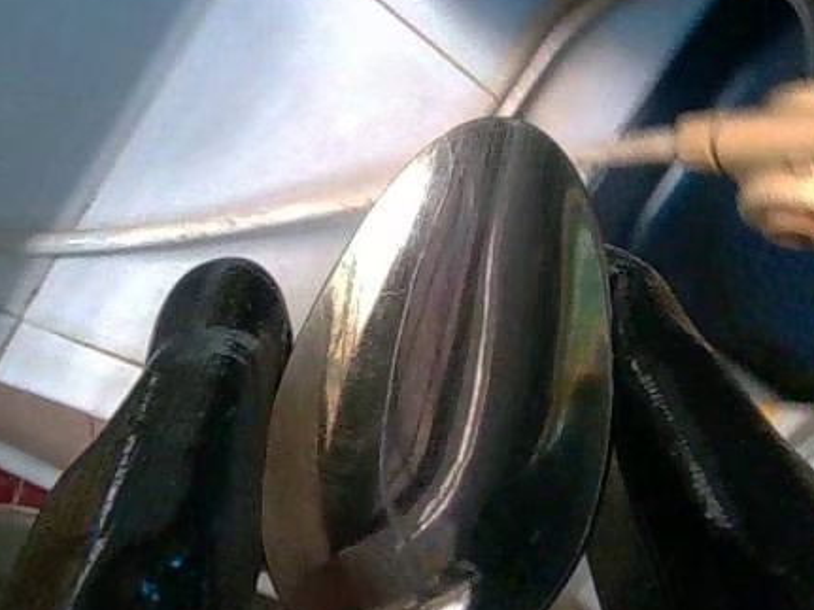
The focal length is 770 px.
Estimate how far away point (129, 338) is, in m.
0.425
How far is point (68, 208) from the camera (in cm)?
38.2
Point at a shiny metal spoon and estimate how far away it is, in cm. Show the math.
Position in the image: (439, 429)
Edges: (272, 414), (606, 433)
Apparent size = √((606 - 272)² + (433 - 414)²) = 335 px
Real size ≈ 3.4 cm
Depth = focal length × real size / apparent size = 770 × 3.4 / 335 = 7.8 cm
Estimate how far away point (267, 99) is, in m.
0.410
